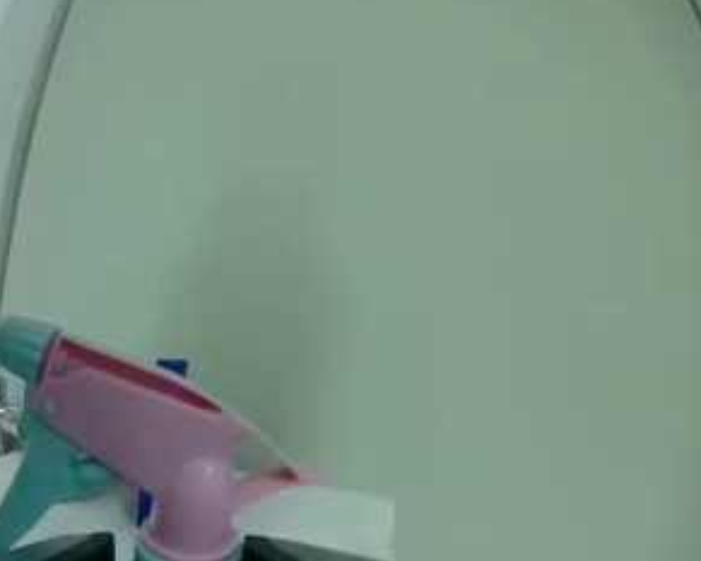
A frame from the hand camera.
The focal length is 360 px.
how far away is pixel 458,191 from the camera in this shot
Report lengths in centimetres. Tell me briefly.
The z-distance from the camera to pixel 458,191 is 56.7 centimetres.
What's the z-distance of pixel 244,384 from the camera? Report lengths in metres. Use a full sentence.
The estimated depth of pixel 244,384 from the camera is 0.493 metres.
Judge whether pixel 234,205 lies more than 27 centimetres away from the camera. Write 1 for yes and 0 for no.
1
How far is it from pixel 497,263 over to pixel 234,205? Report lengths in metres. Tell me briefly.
The estimated distance from pixel 234,205 to pixel 497,263 is 0.384 metres.
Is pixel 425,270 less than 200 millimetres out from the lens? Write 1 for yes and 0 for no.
0
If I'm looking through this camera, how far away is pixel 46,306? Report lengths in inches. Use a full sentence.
Relative to the camera, pixel 46,306 sits at a depth of 19.8 inches.
